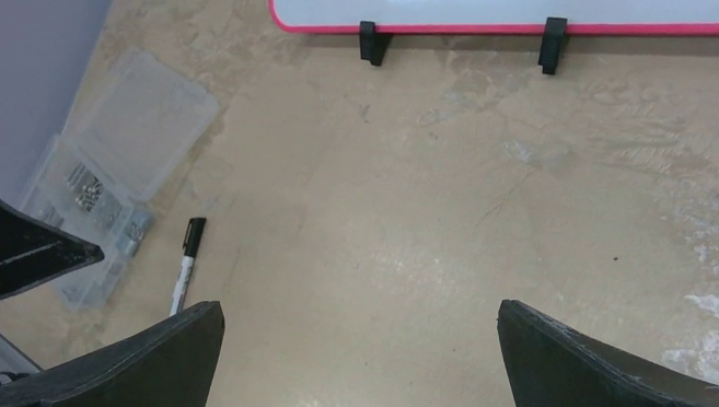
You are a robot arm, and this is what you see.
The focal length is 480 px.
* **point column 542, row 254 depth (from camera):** 31.9 cm
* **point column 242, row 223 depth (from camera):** 45.8 cm
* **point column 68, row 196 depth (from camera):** 59.9 cm
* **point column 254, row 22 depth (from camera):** 52.5 cm
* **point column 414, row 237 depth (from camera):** 36.8 cm
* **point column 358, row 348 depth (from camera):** 36.6 cm
